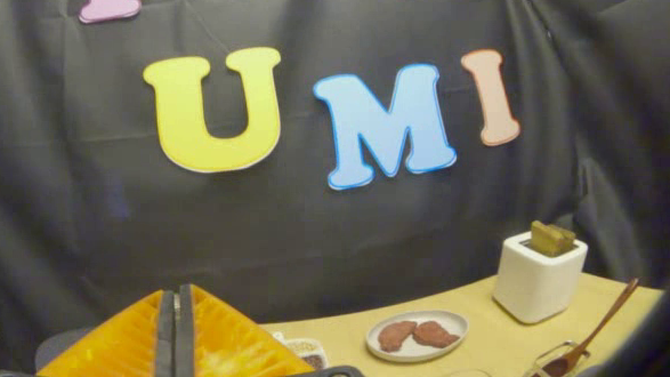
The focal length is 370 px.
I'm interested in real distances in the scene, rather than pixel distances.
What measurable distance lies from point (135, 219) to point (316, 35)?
0.729 metres

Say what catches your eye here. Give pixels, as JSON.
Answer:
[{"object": "chopstick holder", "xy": [540, 277]}]

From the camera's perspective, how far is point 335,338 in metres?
0.730

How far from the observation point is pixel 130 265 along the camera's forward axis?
2.611 ft

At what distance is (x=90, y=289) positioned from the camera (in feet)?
2.517

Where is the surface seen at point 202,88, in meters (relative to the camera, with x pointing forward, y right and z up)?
(0.833, -0.326, 0.283)

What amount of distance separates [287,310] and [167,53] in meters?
0.833

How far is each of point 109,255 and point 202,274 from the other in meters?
0.243

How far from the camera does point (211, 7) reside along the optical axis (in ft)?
2.771

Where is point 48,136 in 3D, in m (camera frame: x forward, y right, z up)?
(0.717, -0.727, 0.125)

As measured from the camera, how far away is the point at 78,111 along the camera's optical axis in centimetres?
73.8

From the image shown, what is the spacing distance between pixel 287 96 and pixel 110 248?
0.629 meters

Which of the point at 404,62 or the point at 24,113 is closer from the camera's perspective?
the point at 24,113

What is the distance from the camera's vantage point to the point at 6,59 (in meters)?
0.643

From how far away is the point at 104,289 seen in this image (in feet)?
2.553

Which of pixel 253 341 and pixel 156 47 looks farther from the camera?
pixel 156 47

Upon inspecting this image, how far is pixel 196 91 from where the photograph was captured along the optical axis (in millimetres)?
820
